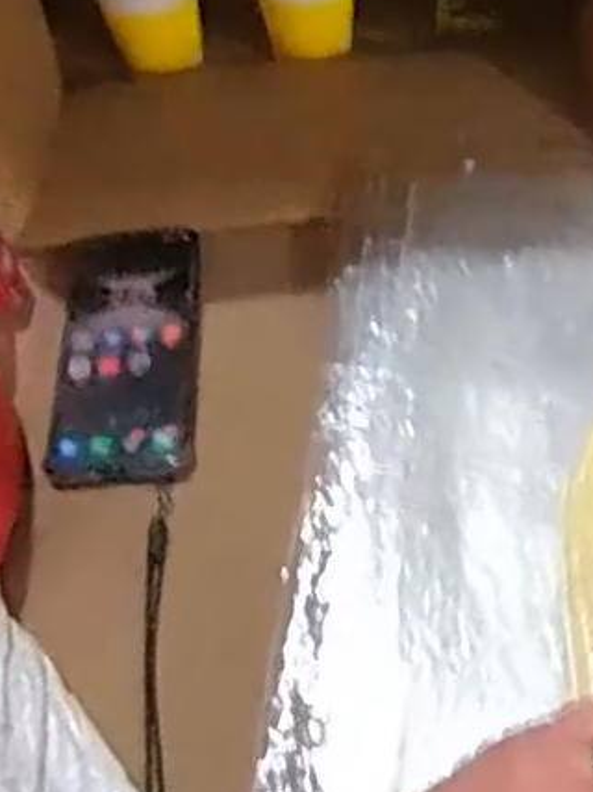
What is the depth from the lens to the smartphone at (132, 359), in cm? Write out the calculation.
Edges: (132, 232), (117, 486)
True span across the view ≈ 14.0 cm
Apparent span = √((132 − 117)² + (486 − 232)²) = 254 px
Focal length ≈ 1080 px
Depth = focal length × true span ÷ apparent span = 1080 × 14.0 ÷ 254 = 59.5 cm
